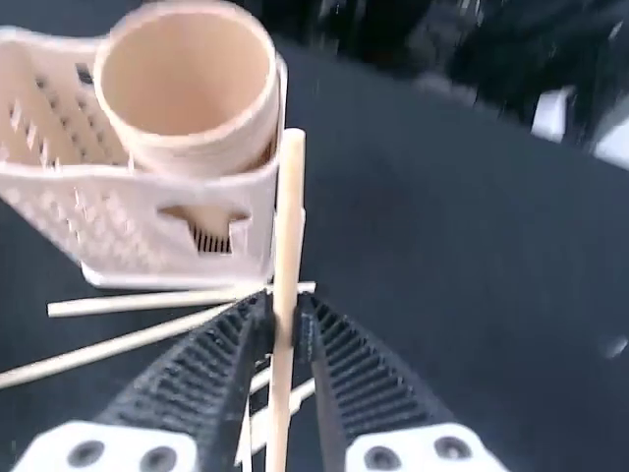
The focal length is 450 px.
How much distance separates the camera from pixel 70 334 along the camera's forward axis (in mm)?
317

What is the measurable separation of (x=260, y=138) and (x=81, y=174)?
77 millimetres

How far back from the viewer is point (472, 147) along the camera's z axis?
1.290 feet

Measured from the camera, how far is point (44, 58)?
0.224 meters

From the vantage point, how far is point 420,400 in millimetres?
89

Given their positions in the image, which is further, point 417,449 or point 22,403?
point 22,403

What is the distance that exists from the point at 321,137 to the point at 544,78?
862 millimetres

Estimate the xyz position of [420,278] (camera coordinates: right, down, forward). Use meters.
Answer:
(0.087, 0.038, 0.347)

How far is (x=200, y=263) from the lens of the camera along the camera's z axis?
0.982ft

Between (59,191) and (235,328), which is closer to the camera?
(235,328)

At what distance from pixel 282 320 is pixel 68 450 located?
0.064 m

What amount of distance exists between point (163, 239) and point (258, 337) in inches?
6.33

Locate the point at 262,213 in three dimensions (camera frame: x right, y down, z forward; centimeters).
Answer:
(-2.4, -0.9, 23.4)

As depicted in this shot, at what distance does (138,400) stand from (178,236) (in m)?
0.176

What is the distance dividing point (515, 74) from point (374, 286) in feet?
3.220

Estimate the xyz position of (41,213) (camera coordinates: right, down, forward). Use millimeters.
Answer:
(-135, -8, 227)

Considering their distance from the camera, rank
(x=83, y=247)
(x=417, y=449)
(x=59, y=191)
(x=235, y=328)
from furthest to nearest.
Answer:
(x=83, y=247) > (x=59, y=191) > (x=235, y=328) > (x=417, y=449)

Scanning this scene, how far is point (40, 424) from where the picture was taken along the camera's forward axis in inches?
11.59

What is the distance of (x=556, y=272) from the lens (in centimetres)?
35.4

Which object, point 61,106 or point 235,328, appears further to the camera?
point 61,106

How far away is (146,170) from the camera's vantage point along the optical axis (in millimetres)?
199

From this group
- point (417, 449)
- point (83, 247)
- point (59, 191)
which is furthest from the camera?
point (83, 247)

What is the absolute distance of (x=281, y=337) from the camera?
12.8cm
